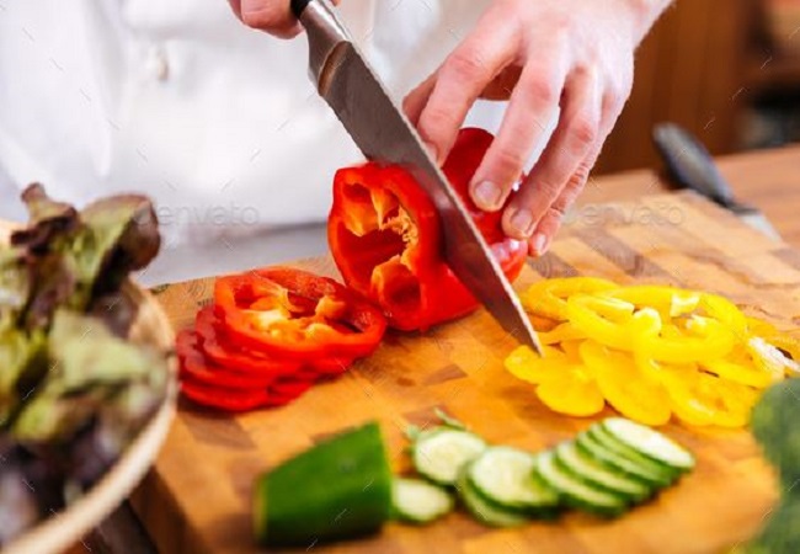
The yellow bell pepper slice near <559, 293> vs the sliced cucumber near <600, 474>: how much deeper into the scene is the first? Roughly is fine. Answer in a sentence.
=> Along the depth axis, the yellow bell pepper slice near <559, 293> lies beyond the sliced cucumber near <600, 474> by 149 millimetres.
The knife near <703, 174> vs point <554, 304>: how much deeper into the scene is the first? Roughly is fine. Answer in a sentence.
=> Along the depth axis, the knife near <703, 174> lies beyond point <554, 304> by 161 millimetres.
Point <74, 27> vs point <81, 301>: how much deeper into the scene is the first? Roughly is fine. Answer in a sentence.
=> Along the depth axis, point <74, 27> lies beyond point <81, 301> by 245 millimetres.
